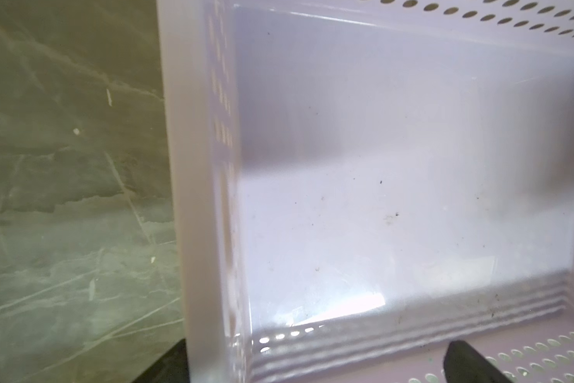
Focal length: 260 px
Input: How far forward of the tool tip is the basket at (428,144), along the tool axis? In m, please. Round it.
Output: approximately 0.13 m
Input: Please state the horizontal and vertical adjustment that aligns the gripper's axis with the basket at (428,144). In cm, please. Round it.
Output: 8 cm to the right, then 4 cm up
